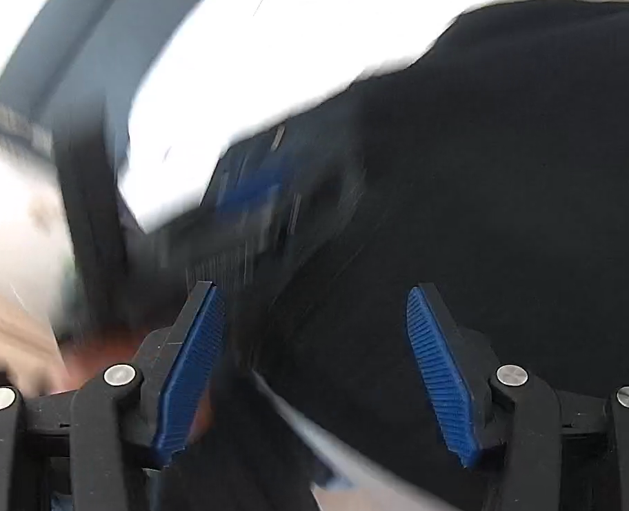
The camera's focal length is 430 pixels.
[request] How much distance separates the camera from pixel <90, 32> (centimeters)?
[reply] About 122.6 centimeters.
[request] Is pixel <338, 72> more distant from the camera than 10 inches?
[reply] yes
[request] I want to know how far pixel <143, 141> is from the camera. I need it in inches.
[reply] About 42.9 inches.
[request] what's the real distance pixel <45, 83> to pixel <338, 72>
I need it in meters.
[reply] ~1.321 meters
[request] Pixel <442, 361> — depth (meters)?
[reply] 0.089 meters from the camera.
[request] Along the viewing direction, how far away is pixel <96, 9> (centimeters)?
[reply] Roughly 121.3 centimeters.
